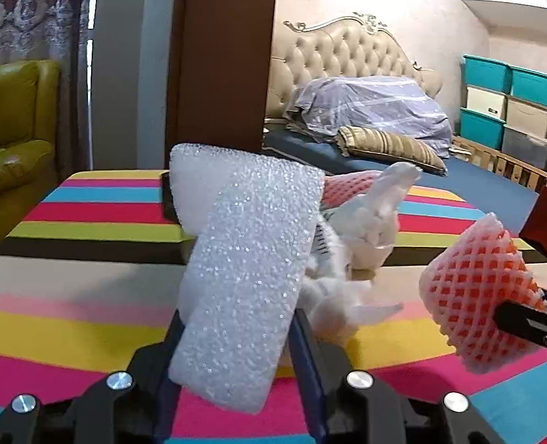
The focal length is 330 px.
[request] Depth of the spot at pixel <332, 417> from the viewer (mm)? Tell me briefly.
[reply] 68 millimeters from the camera.
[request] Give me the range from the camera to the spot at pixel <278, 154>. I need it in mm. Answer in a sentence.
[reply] It's 1945 millimeters away.
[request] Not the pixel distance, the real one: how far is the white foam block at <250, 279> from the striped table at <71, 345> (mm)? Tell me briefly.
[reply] 171 millimeters
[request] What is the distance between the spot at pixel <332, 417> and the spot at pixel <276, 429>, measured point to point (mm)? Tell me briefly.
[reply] Looks like 108 millimeters.
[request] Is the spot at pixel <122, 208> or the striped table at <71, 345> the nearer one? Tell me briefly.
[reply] The striped table at <71, 345>.
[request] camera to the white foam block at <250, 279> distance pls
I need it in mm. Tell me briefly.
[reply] Approximately 88 millimeters.
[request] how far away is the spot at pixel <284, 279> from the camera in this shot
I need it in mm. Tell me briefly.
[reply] 91 millimeters.
